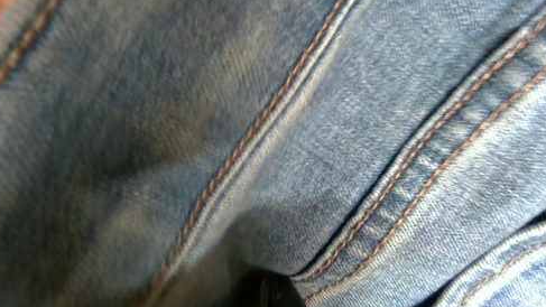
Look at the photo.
range to the spot at (155, 118) - 9.3 cm.
real distance the spot at (86, 234) to the spot at (487, 111) - 11.1 cm.
distance camera to the spot at (533, 87) - 9.5 cm.
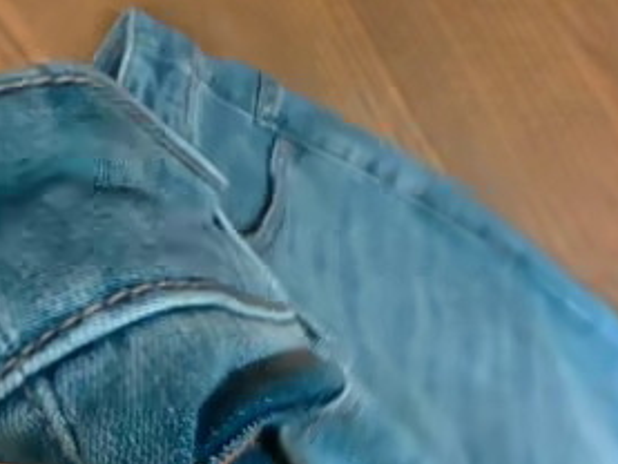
range to the spot at (204, 114) - 37.9 cm.
real distance the spot at (561, 175) to the spot at (206, 139) - 21.6 cm.
distance camera to the spot at (514, 117) - 45.1 cm.
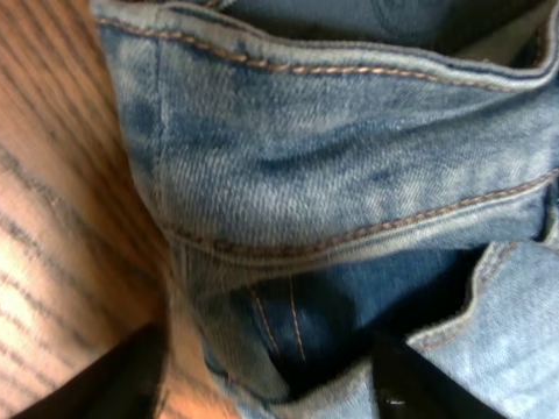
range to the spot at (423, 75) - 7.4 cm.
real distance the spot at (278, 222) to the spot at (163, 18) - 4.2 cm.
distance camera to the spot at (483, 136) - 8.5 cm.
